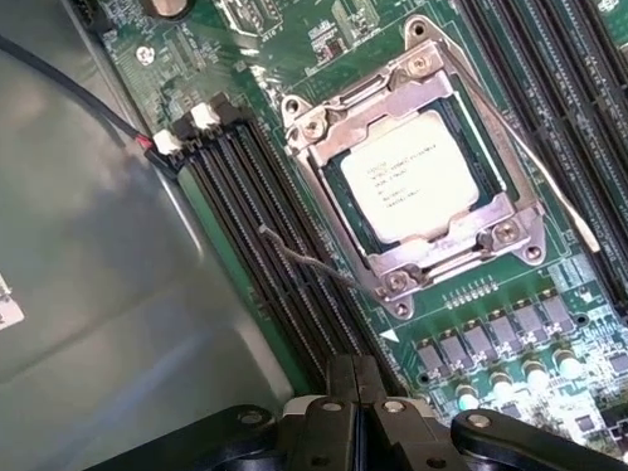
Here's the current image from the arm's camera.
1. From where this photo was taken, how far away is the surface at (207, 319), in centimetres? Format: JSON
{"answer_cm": 20.2}
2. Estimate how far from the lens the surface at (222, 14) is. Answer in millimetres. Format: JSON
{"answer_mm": 200}
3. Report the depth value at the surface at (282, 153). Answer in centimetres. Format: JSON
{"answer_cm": 20.6}
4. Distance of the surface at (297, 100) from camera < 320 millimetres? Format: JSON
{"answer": true}
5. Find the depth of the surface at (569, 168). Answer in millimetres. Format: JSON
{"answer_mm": 175}
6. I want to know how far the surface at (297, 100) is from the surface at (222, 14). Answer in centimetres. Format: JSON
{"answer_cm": 4.7}
